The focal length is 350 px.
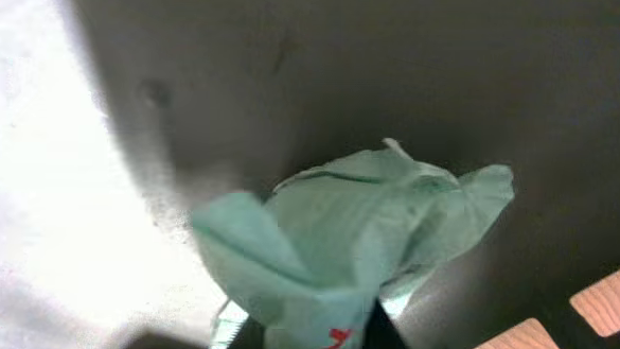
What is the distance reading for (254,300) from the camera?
0.244ft

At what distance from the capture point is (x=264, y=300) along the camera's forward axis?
2.87 inches

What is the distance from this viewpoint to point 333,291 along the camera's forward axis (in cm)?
7.1

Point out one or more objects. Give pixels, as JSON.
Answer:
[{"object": "pale green packet", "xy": [342, 233]}]

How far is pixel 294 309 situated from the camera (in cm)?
7.0
